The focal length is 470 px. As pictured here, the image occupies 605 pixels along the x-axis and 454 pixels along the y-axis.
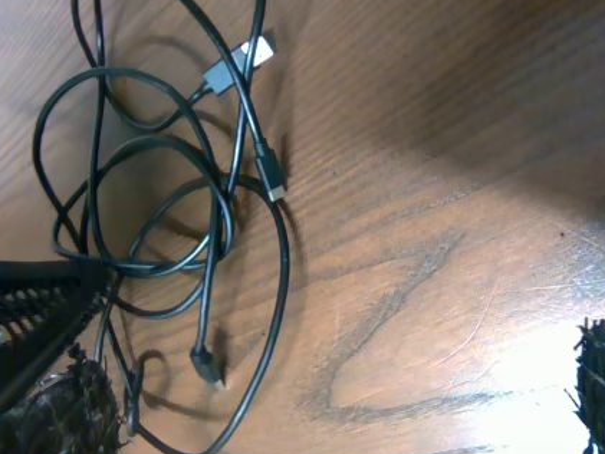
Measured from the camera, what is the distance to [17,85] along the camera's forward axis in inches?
15.63

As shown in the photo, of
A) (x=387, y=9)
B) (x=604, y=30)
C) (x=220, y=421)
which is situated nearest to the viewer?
(x=604, y=30)

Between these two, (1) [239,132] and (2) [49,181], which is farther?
(2) [49,181]

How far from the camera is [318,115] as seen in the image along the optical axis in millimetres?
218

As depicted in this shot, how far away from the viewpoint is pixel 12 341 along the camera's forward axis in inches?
8.08

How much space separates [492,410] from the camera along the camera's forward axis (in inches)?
6.96

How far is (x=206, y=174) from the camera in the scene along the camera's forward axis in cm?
25.2

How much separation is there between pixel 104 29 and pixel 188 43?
3.50 inches

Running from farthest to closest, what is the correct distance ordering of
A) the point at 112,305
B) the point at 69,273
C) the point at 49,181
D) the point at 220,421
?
the point at 49,181
the point at 112,305
the point at 220,421
the point at 69,273

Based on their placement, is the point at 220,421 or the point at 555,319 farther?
the point at 220,421

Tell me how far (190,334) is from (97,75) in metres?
0.183

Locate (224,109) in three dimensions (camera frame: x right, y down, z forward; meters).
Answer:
(-0.042, -0.063, 0.255)

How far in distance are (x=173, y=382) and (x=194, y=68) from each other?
0.189m

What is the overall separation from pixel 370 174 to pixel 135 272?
6.92 inches

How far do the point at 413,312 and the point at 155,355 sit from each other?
0.182m

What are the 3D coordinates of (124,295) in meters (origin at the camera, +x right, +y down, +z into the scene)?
(-0.119, 0.046, 0.320)

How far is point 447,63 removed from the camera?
0.180 metres

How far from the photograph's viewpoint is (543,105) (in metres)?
0.160

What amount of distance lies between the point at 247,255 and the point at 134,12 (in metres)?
0.176

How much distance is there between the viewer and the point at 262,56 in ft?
0.768

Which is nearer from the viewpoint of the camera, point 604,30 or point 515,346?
point 604,30

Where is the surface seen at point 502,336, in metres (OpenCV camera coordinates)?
(0.076, 0.042, 0.173)

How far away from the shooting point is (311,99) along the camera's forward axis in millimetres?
220
